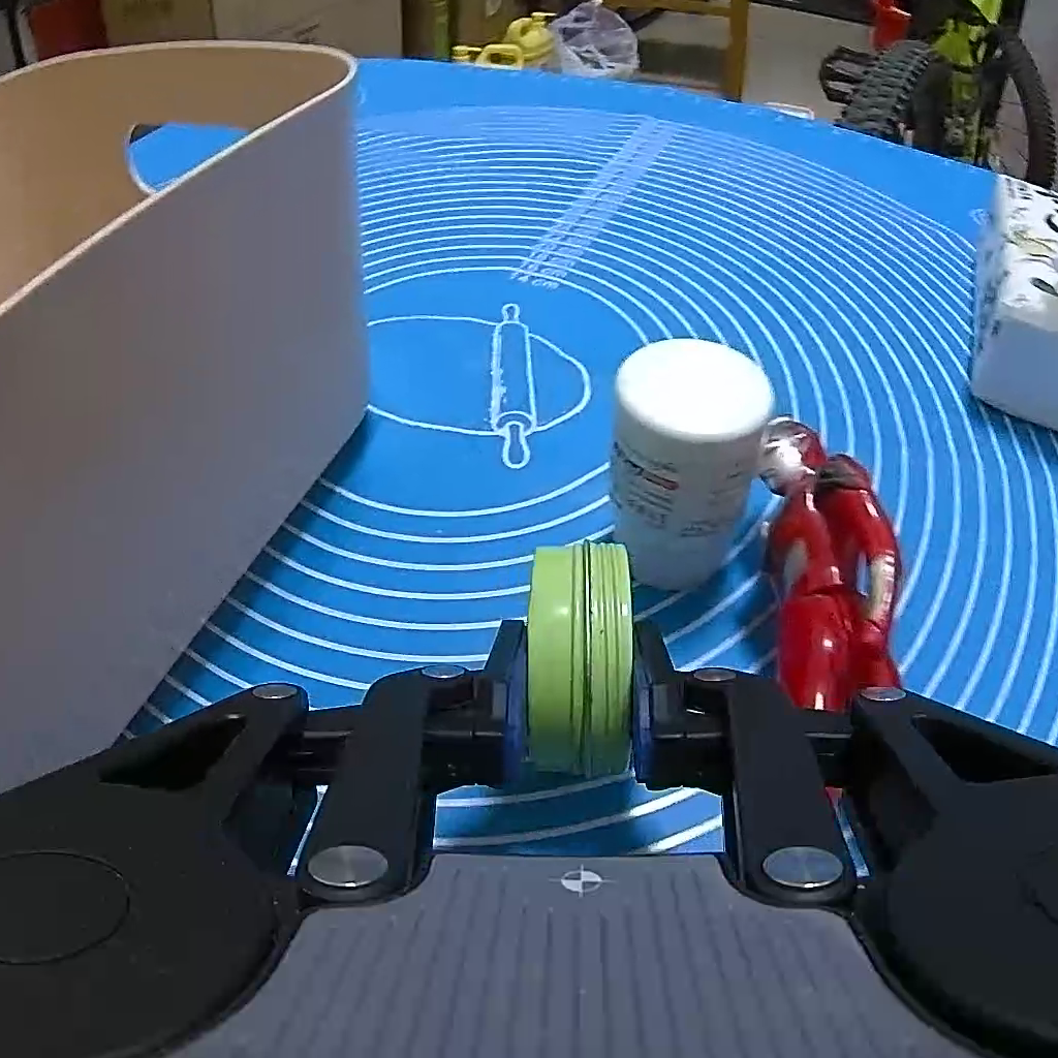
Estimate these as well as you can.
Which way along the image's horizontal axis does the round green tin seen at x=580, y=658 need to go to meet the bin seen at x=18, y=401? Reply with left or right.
left

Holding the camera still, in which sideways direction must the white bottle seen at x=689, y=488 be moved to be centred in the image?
left

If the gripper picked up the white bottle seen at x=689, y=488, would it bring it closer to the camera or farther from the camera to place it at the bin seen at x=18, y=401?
closer

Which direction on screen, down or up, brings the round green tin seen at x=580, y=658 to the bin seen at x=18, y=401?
up

